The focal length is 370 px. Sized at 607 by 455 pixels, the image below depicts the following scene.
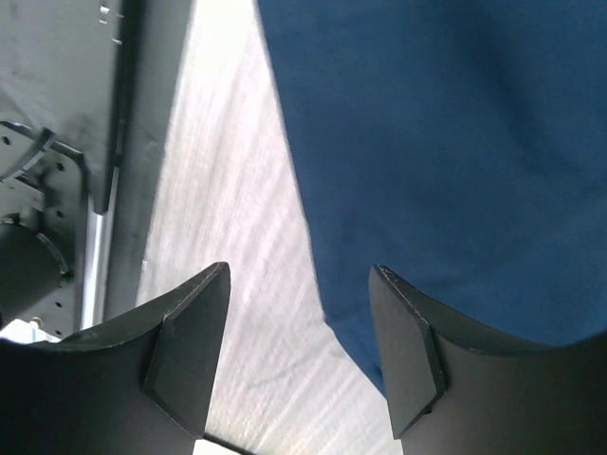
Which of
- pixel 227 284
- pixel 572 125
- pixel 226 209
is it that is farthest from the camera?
pixel 226 209

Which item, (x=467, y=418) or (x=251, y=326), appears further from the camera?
(x=251, y=326)

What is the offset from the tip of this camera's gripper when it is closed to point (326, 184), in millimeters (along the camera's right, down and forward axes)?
(15, -43, 65)

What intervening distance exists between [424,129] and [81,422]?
17.6cm

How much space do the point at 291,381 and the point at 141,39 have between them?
0.266 meters

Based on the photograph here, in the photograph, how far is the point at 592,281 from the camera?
0.195 meters

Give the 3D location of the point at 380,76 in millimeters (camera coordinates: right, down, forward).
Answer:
(37, -73, 179)

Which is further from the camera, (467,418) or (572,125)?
(572,125)

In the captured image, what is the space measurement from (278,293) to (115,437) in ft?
0.653

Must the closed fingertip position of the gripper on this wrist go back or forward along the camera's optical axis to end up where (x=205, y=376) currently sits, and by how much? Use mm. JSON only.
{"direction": "back", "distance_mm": 37}

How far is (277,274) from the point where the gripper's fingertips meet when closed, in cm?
10.9

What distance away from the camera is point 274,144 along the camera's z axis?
0.696ft

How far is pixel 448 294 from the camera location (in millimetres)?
225

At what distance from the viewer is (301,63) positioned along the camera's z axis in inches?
7.38

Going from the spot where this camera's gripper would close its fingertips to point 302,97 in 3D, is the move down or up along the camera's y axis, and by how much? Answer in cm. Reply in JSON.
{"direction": "up", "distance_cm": 8.6}

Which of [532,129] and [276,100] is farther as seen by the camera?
[276,100]

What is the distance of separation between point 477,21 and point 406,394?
0.155 m

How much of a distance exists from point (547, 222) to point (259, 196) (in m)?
0.158

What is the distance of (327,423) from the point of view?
1.048 ft

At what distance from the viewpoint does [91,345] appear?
0.064 m

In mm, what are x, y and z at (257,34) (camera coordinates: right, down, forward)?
(-24, -98, 187)

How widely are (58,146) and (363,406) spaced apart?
0.293m

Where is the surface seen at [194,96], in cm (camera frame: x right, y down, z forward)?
(-6.3, -7.5, 21.1)

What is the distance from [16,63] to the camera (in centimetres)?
22.5

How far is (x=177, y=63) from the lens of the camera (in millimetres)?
205

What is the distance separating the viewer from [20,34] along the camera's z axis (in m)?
0.215

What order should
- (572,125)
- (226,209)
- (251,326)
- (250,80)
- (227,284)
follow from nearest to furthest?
1. (227,284)
2. (572,125)
3. (250,80)
4. (226,209)
5. (251,326)
